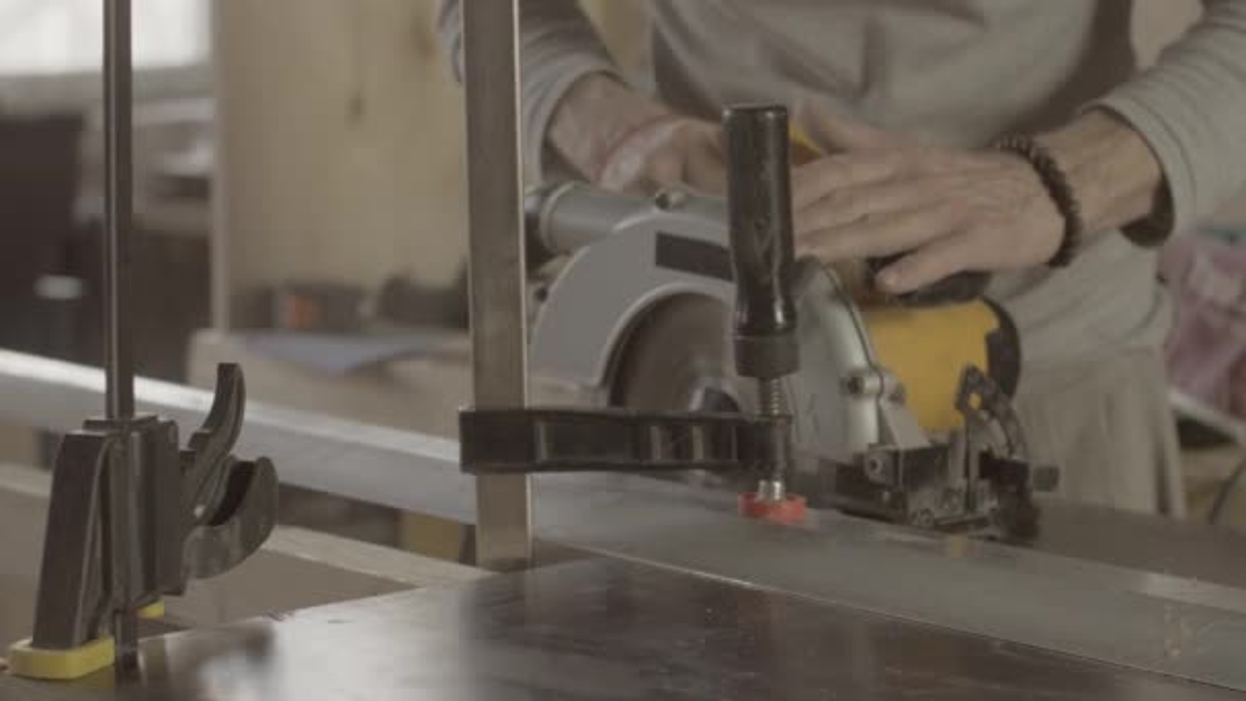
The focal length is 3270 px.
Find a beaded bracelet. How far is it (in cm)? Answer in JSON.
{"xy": [1054, 191], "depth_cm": 171.7}
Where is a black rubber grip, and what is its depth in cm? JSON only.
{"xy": [761, 240], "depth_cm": 144.2}
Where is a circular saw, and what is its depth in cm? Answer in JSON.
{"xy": [851, 376], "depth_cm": 154.8}
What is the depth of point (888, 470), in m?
1.55
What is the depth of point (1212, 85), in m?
1.75
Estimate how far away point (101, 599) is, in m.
1.27
